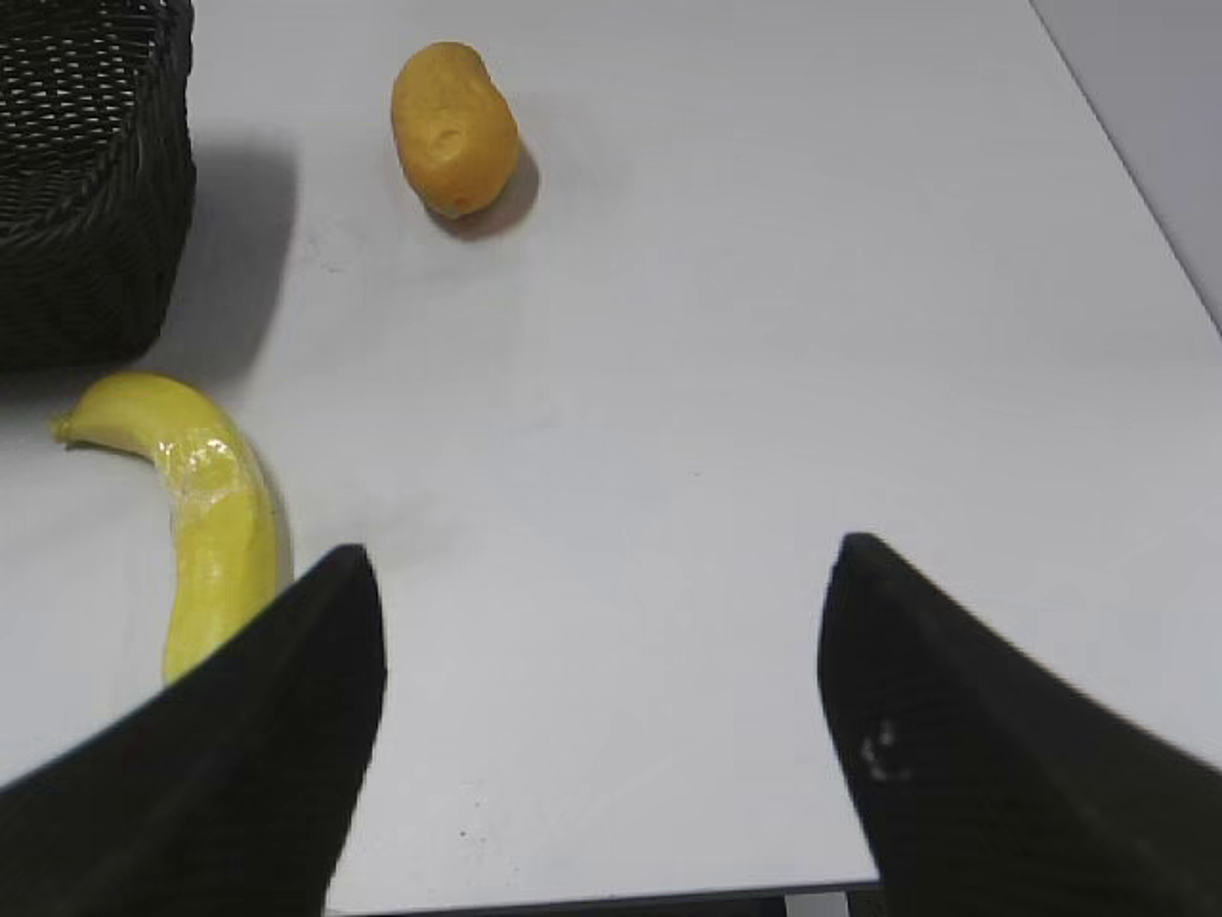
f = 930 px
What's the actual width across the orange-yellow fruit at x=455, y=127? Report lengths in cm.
5.9 centimeters.
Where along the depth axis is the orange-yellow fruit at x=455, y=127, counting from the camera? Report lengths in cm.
44.0 centimeters.
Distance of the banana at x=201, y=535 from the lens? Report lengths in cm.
34.1 centimeters.
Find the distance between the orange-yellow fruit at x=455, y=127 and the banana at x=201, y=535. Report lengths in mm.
218 millimeters.
